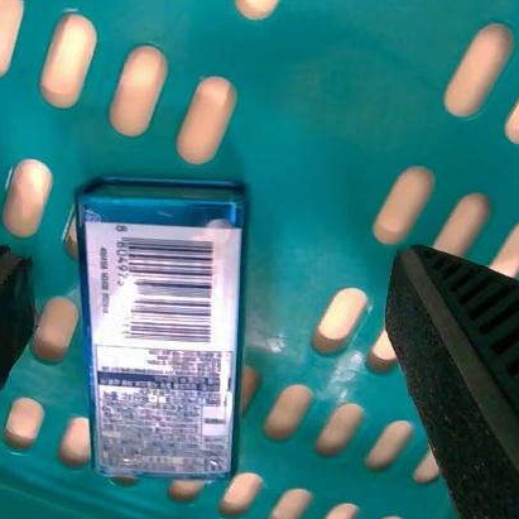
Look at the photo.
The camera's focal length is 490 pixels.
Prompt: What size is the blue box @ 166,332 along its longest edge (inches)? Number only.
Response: 3.2

